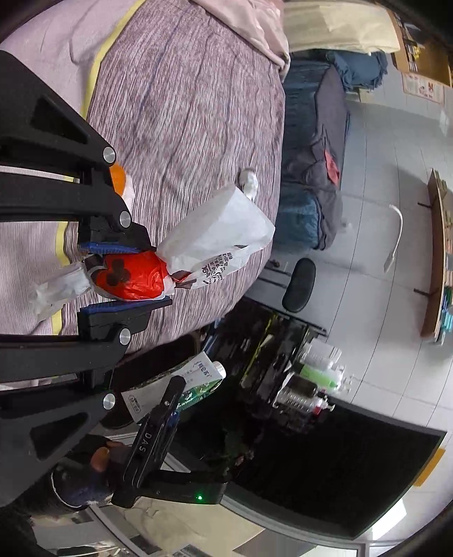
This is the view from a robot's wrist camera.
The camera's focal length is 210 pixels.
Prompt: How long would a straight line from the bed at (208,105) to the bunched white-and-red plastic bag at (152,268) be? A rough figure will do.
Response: 32 cm

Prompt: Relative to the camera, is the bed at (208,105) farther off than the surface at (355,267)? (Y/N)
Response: N

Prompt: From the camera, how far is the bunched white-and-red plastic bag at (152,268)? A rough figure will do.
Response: 9 cm

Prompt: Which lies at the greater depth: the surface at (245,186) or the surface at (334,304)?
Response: the surface at (334,304)

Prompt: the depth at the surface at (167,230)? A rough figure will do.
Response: 31 cm

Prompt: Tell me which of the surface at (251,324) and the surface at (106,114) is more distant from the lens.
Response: the surface at (251,324)

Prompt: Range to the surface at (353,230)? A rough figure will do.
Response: 118 cm

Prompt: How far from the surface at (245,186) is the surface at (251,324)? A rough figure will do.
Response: 60 cm

